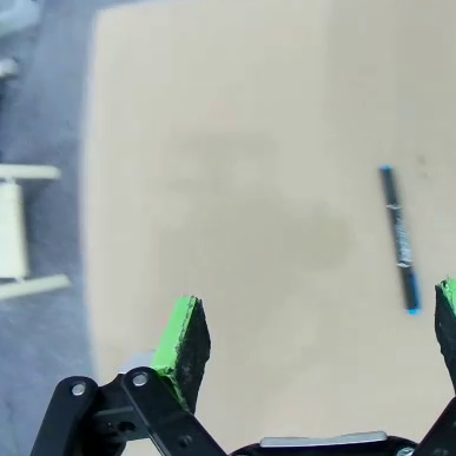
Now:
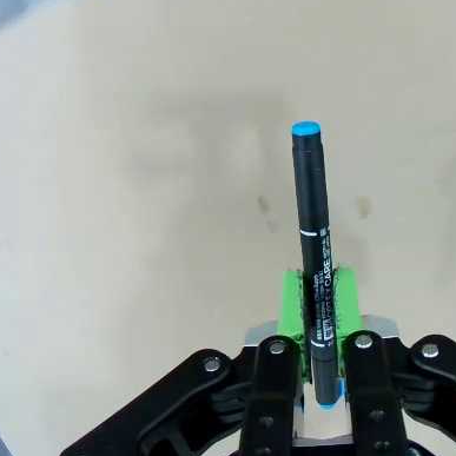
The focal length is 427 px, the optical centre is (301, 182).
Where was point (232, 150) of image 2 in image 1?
[410, 125]
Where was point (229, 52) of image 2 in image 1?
[422, 65]
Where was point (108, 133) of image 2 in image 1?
[327, 90]
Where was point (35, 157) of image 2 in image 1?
[261, 88]
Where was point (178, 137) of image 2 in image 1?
[377, 107]
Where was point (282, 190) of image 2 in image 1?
[434, 159]
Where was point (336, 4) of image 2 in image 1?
out of view
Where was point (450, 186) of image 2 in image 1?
out of view
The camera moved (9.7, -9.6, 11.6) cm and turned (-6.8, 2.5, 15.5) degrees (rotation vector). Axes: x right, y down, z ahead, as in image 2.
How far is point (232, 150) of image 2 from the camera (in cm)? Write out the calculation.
Same point in image 1: (410, 125)
Lens distortion: small
Without the rotation = (410, 125) rotated by (6.8, -2.5, -15.5) degrees = (367, 48)
Shift in x = 367 - 232 = 135 px
Pixels from centre = 367 - 301 = 66 px
Depth = (focal length * move right - pixels from centre * move ahead) / shift = (427 * 9.7 - 66 * 11.6) / 135 = (4141.9 - 765.6) / 135 = 3376.3 / 135 = 25.0 cm
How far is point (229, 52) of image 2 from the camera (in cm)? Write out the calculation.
Same point in image 1: (422, 65)
Lens distortion: too large to triangulate
Depth by eye ≈ 23.7 cm
